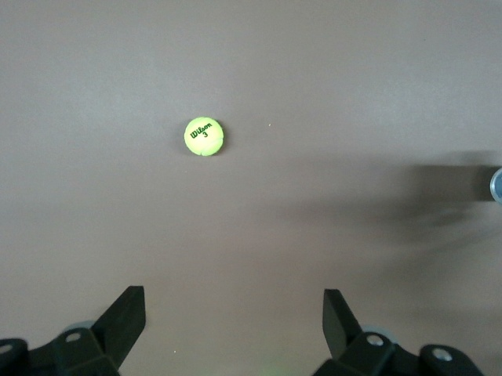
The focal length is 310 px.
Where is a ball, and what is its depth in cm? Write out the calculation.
Pixel: (202, 132)
Endpoints: (184, 136), (223, 136)
Apparent span = 223 - 184 = 39 px
Actual span ~ 6.7 cm
Distance = focal length * actual span / apparent span = 310 * 6.7 / 39 = 53.3 cm
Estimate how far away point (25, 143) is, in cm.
57.1
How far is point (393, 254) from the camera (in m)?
0.64
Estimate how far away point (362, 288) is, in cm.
65.1
